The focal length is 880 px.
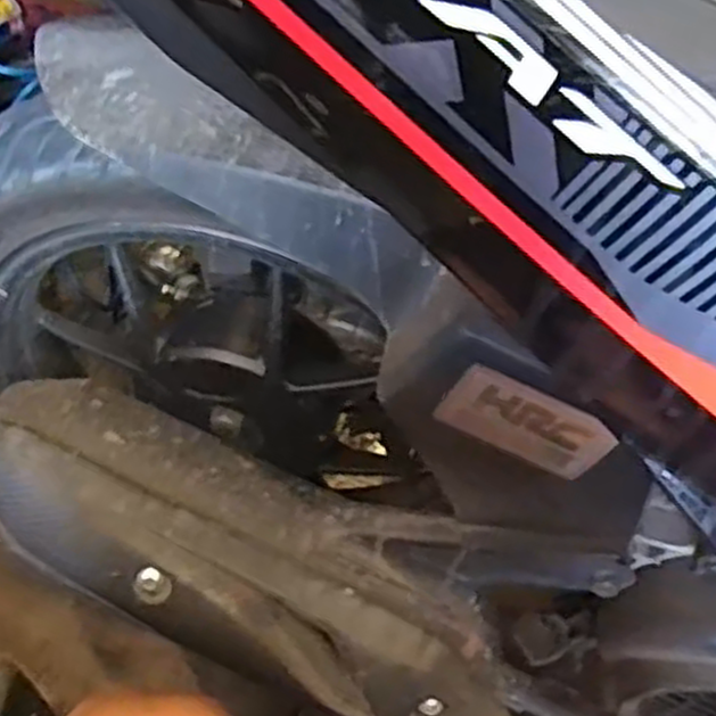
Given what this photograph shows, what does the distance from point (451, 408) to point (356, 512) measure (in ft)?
0.416

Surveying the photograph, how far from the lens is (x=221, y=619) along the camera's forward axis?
48.0 cm

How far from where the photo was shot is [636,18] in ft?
0.650

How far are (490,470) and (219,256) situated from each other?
0.274 m

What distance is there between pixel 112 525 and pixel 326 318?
234 millimetres

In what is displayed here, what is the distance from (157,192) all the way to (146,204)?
0.015 metres

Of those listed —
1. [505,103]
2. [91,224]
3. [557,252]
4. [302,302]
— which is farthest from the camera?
[302,302]

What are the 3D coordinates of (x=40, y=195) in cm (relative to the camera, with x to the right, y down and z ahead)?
(-18.0, -9.2, 48.9)

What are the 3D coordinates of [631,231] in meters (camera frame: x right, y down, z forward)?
(0.067, -0.031, 0.225)

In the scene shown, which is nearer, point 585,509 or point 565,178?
point 565,178

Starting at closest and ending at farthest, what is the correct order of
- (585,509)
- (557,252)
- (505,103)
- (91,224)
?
(505,103), (557,252), (585,509), (91,224)

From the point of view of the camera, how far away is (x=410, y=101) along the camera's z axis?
0.743 feet

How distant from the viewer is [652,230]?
0.222 metres

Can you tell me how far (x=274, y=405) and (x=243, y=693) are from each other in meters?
0.334

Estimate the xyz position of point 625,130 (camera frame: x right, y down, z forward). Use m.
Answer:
(0.061, -0.052, 0.208)

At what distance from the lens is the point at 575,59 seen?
0.203 metres

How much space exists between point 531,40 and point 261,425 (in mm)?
443

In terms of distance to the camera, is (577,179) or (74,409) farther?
(74,409)

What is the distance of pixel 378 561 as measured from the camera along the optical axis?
52.5 centimetres

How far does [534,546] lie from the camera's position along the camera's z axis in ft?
1.590

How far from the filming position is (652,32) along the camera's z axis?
199mm

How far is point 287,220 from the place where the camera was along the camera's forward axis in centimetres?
43.9

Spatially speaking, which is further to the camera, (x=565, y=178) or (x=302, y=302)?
(x=302, y=302)
